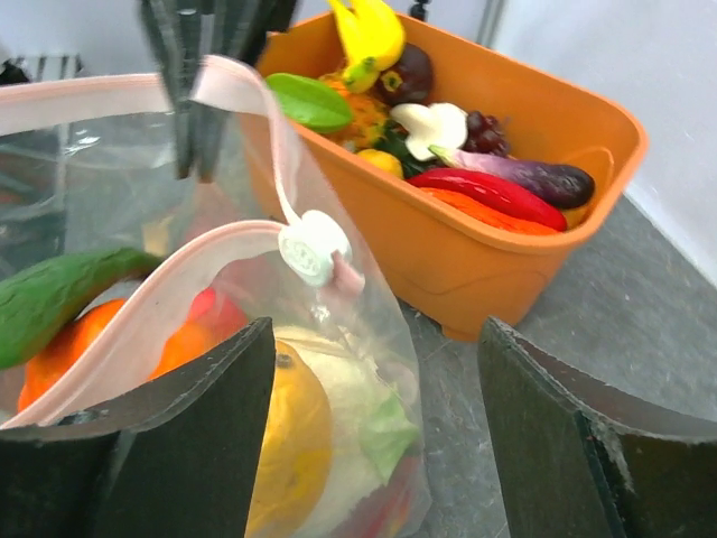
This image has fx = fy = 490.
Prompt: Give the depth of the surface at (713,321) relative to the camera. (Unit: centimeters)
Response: 52.6

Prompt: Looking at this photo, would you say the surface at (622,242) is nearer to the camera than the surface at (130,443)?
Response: no

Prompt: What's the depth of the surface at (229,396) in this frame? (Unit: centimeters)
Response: 10.4

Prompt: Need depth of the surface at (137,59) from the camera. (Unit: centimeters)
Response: 80.4

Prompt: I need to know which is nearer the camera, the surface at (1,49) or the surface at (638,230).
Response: surface at (1,49)

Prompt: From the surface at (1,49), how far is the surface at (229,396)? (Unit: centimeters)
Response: 51.6

